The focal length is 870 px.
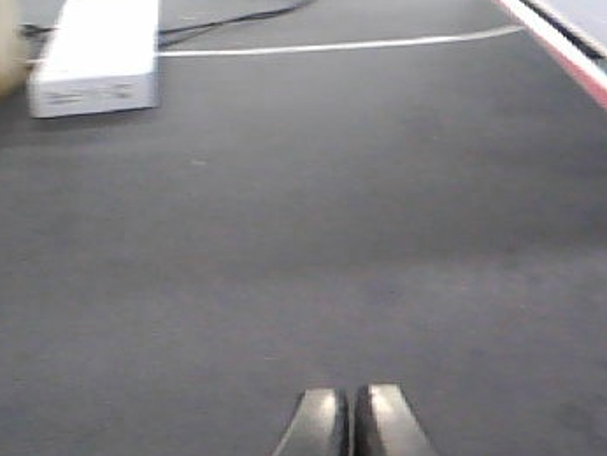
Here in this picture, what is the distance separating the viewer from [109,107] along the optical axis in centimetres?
108.9

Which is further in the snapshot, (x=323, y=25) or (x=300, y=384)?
(x=323, y=25)

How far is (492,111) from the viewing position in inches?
39.23

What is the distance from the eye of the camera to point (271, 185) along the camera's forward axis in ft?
2.748

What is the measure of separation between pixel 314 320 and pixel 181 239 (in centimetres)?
18.5

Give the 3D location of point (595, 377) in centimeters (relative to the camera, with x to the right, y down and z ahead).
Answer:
(17.5, 9.0, 51.4)

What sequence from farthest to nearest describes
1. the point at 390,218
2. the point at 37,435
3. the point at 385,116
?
the point at 385,116
the point at 390,218
the point at 37,435

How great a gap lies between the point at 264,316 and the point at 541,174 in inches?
13.40

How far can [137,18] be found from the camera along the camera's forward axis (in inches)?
53.13

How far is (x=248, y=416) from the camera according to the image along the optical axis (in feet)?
1.678

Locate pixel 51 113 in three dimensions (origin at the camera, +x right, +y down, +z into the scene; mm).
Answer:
(-306, -140, 1083)

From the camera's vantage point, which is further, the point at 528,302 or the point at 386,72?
the point at 386,72

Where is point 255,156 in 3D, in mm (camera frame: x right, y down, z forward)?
(-50, -75, 917)

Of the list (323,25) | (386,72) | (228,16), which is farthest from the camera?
(228,16)

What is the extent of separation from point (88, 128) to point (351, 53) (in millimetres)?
432

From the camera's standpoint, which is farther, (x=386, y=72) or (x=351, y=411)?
(x=386, y=72)

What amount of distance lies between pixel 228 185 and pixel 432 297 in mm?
294

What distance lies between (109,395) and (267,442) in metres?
0.114

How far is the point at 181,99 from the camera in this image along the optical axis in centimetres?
113.4

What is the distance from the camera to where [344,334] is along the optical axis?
0.583m

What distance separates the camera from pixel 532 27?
1.344 meters

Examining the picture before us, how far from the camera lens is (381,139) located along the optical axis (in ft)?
3.064

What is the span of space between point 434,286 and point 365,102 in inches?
18.64
